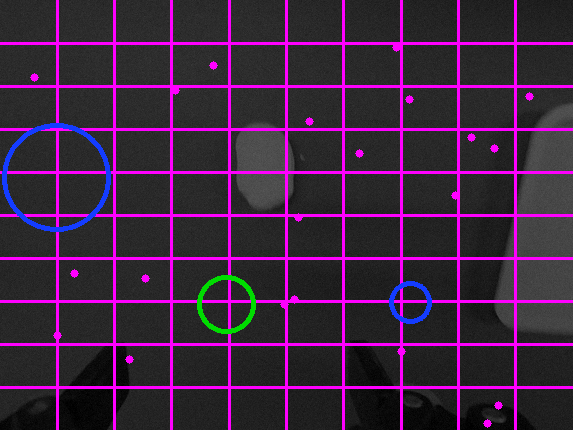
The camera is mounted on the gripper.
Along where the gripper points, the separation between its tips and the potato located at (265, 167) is 24.2 cm.
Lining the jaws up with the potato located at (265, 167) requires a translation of 1.2 cm right and 9.9 cm up.
